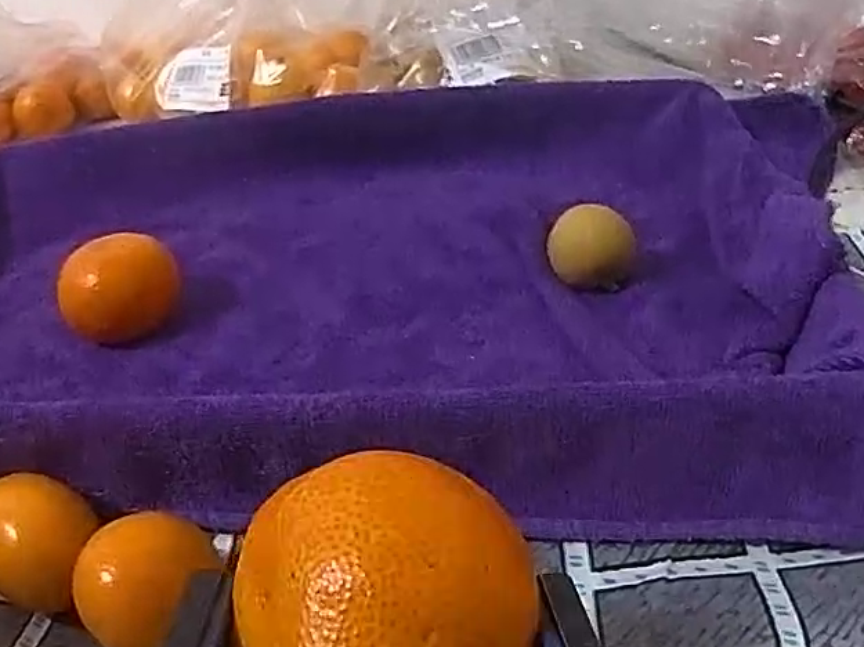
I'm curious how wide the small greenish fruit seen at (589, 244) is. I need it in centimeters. A grasp on the small greenish fruit seen at (589, 244) requires a jaw opening of about 2.8 centimetres.
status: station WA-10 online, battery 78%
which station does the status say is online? Station WA-10 is online.
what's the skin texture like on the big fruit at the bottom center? dimpled and shiny
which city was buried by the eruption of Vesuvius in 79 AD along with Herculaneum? Pompeii was buried in that eruption.
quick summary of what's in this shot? A purple cloth with a couple of round items on it, more orange fruit in front, and plastic bags behind.
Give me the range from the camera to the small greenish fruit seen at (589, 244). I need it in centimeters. From where the picture was taken, the small greenish fruit seen at (589, 244) is about 25.1 centimetres away.
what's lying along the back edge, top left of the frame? Clear plastic bags with orange fruit in them.
